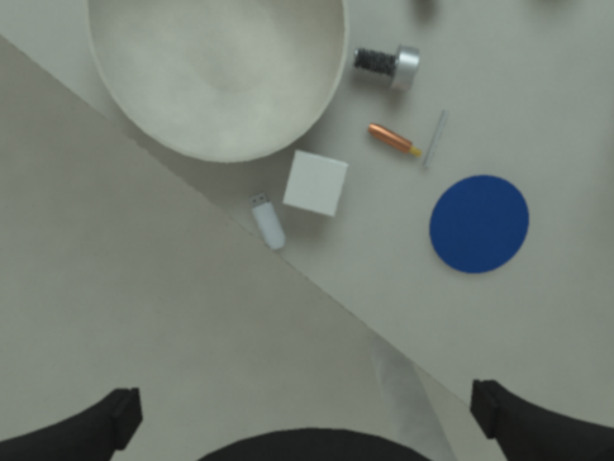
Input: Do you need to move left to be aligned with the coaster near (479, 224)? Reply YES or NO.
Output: NO
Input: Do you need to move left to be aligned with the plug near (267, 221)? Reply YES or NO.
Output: YES
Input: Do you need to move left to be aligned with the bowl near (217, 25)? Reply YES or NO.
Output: YES
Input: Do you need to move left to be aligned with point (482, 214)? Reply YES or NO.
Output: NO
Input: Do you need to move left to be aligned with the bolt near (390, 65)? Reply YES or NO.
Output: NO
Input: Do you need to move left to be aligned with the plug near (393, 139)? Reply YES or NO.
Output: NO
